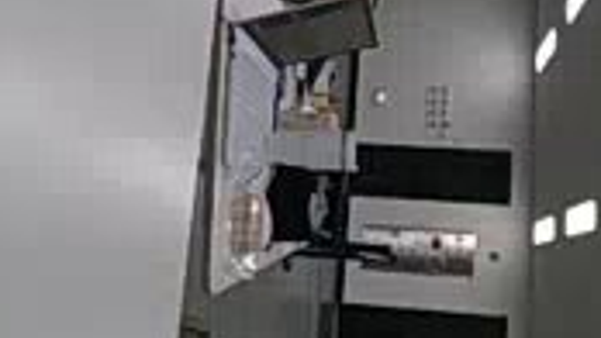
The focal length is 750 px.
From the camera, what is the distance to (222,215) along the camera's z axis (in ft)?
4.117

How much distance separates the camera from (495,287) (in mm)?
7640

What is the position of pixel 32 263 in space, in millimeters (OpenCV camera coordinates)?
(-149, 53, 420)

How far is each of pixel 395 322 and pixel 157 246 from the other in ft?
24.056

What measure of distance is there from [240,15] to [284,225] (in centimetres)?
55.5

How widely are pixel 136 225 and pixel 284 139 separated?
1.092 metres

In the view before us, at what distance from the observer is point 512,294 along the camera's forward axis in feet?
25.067

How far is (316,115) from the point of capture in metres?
1.705

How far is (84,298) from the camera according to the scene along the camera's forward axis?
1.626 feet

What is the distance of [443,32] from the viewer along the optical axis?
742.0 centimetres

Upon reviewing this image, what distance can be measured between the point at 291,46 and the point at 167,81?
2.701 feet

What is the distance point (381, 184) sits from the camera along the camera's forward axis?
7596mm

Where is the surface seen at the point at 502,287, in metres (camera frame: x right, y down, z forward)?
(2.011, 1.175, 7.635)

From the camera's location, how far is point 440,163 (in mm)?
7533

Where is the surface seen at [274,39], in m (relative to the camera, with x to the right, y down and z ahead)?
(-0.048, -0.242, 1.379)

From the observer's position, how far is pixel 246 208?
131.7cm
